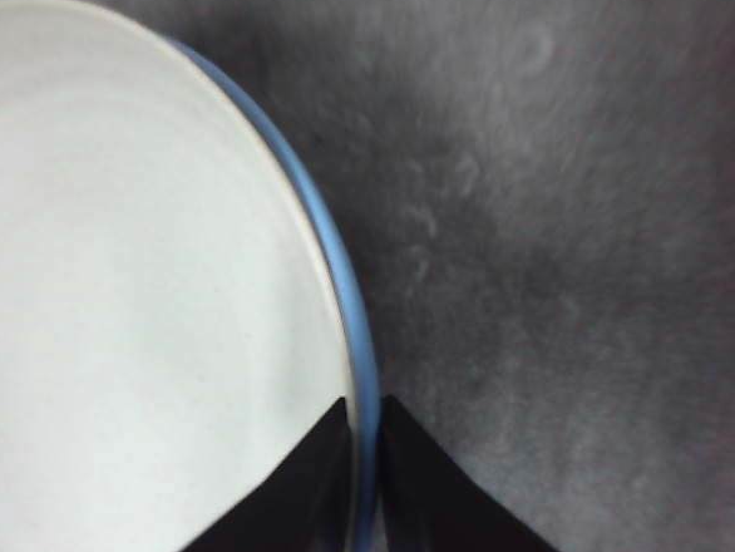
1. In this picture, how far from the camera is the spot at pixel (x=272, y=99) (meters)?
0.198 m
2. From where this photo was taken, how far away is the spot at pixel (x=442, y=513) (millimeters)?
77 mm
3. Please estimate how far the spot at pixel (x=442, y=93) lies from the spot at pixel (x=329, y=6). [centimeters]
5.2 cm
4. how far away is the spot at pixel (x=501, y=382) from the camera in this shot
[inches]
6.6 in
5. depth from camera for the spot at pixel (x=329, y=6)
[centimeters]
19.6 cm
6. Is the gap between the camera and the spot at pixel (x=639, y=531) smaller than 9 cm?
no
